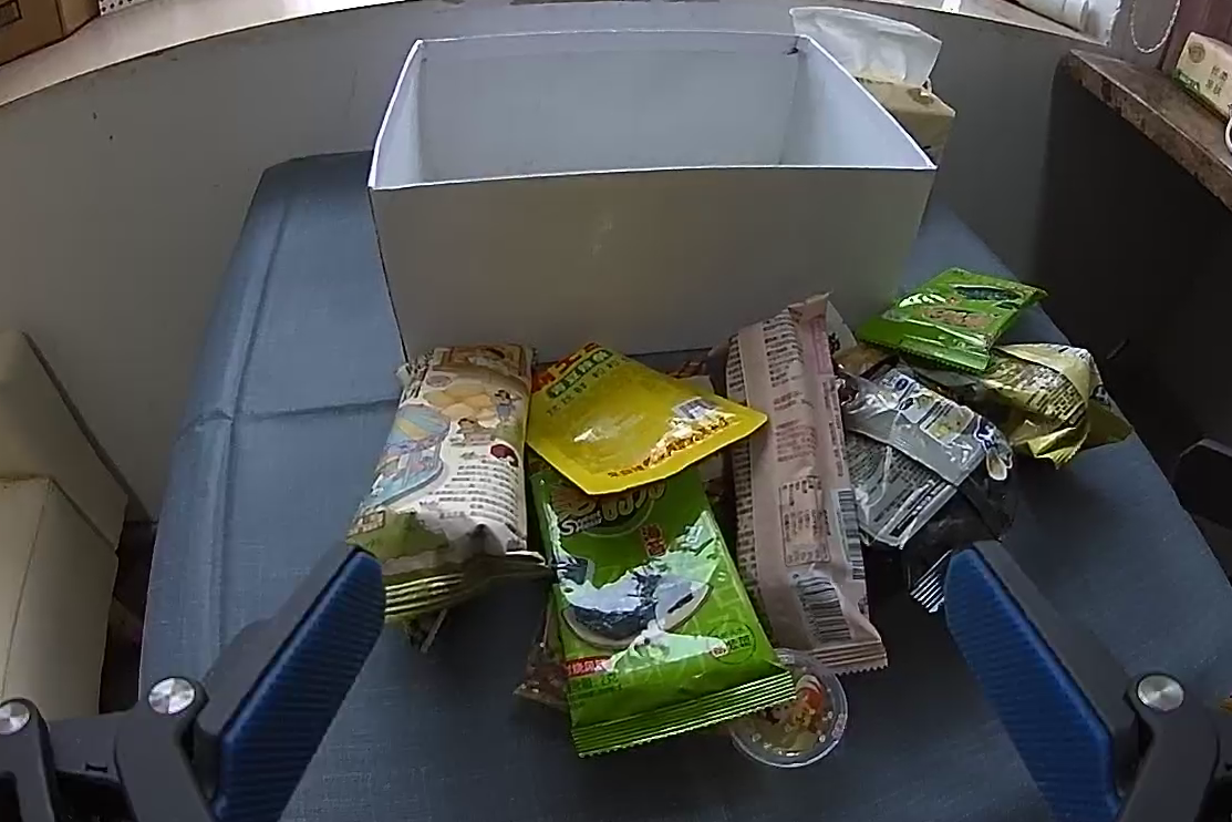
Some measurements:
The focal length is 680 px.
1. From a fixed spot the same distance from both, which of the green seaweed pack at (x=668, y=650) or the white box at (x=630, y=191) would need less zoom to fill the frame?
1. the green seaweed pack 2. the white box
2. the white box
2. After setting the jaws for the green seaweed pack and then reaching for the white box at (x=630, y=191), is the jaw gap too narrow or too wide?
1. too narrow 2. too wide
1. too narrow
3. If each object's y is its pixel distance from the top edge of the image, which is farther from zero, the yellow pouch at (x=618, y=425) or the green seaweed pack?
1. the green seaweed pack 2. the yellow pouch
1. the green seaweed pack
